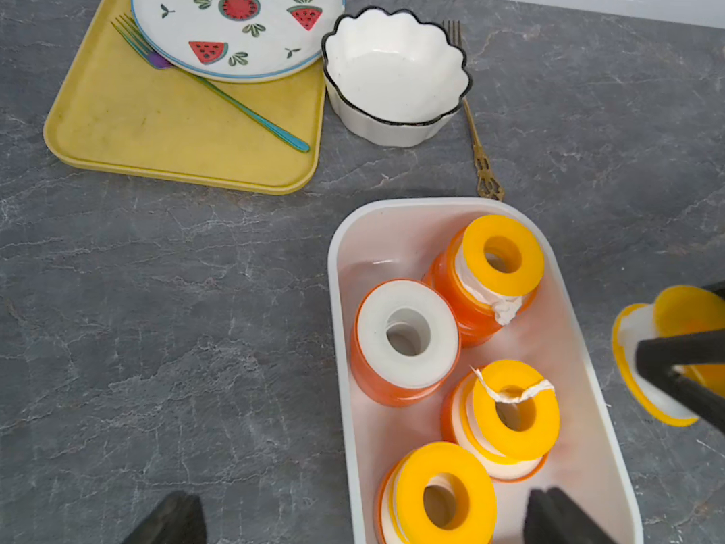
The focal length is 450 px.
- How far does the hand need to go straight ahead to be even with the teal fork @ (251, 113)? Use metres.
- About 0.361m, forward only.
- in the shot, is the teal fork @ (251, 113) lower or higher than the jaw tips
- In the shot, the teal fork @ (251, 113) appears higher than the jaw tips.
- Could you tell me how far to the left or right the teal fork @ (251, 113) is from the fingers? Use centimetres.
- About 10.2cm to the left, I think.
